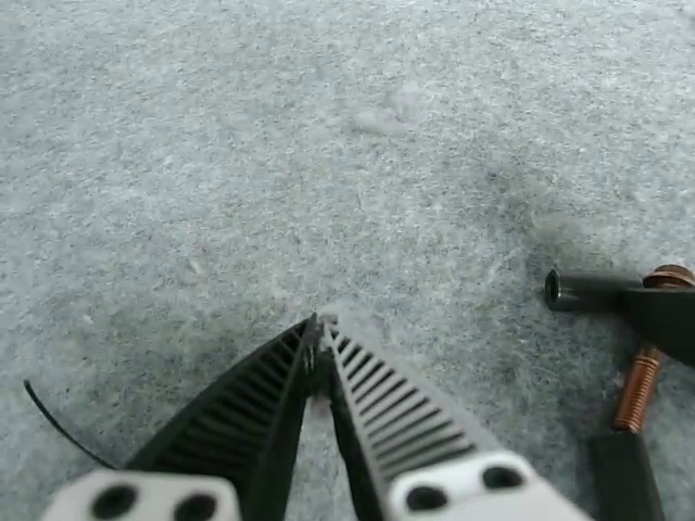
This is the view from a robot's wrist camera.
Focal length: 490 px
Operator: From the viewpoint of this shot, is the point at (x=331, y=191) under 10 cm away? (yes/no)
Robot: no
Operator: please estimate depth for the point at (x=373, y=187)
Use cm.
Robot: The camera is 26.8 cm from the point at (x=373, y=187).
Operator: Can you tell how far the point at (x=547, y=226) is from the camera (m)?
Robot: Somewhere near 0.241 m.
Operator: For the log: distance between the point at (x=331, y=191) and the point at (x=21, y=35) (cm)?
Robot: Best guess: 33.8 cm.
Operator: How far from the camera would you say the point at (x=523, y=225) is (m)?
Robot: About 0.243 m.
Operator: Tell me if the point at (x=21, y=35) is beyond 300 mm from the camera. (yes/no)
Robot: yes
